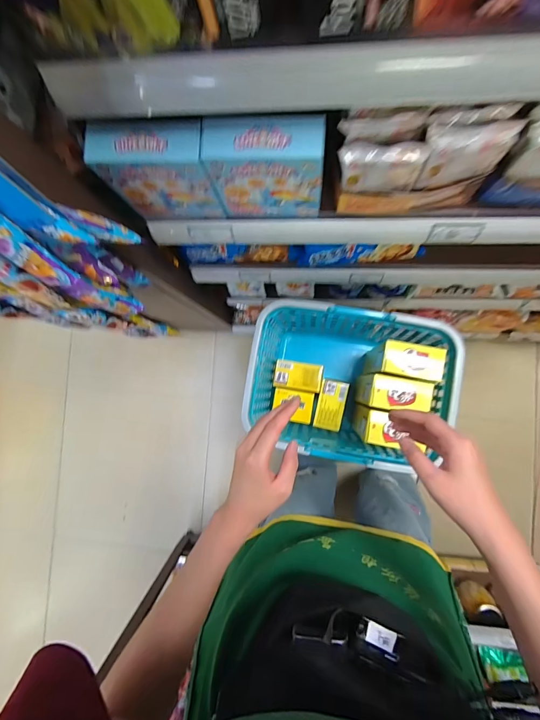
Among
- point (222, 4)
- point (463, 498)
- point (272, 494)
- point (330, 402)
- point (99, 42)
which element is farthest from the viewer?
point (330, 402)

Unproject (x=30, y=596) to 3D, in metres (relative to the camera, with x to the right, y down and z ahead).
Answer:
(-1.002, 0.991, 1.527)

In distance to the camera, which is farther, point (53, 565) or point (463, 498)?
point (53, 565)

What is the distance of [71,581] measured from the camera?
1339mm

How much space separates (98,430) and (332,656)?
133.8cm

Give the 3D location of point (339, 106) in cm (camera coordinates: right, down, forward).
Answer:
(6.8, -25.0, 36.0)

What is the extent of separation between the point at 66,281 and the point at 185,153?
17.4cm

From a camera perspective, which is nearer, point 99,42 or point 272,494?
point 99,42

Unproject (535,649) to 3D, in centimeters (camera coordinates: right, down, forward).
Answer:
(23.0, 25.1, 31.7)

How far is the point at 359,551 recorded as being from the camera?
60.0 cm

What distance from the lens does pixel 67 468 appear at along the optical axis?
1398 millimetres

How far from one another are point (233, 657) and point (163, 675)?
9.8 centimetres

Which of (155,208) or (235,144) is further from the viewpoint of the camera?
(155,208)

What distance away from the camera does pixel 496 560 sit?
0.338 m

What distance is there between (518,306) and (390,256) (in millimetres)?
474

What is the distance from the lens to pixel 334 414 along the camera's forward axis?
31.33 inches

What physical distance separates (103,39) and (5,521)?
1.811 m

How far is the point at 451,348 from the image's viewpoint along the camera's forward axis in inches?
26.84

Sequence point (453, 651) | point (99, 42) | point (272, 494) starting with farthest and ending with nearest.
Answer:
point (453, 651), point (272, 494), point (99, 42)

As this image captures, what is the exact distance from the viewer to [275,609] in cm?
44.4

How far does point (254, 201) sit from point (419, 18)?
0.738 ft

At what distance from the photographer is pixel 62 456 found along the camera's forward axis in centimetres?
139.5

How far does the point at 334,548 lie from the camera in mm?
592
